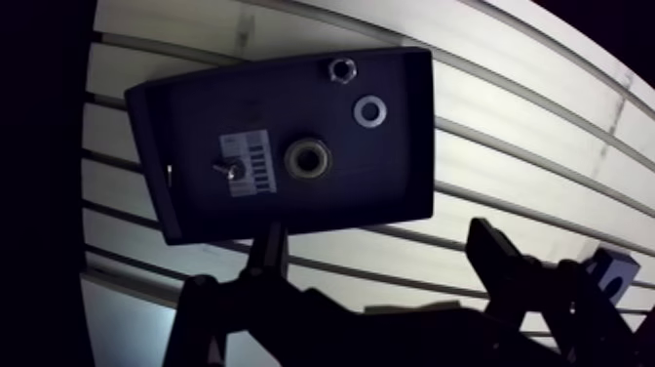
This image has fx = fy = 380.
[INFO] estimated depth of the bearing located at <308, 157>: 0.27 m
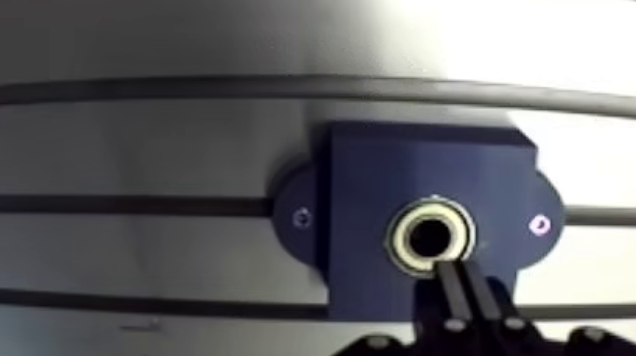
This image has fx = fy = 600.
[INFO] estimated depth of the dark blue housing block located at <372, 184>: 0.21 m
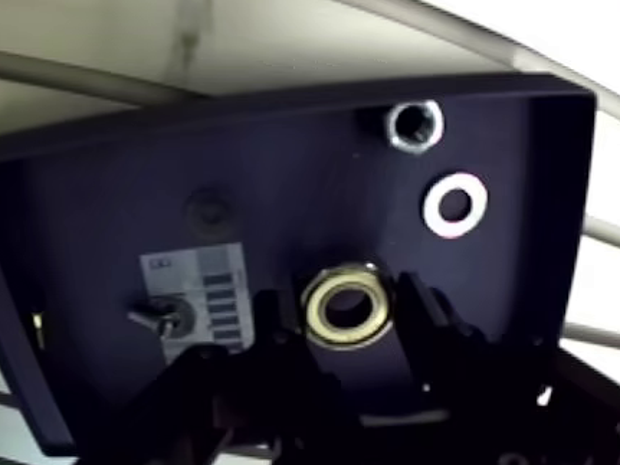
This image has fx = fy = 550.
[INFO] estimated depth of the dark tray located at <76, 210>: 0.17 m
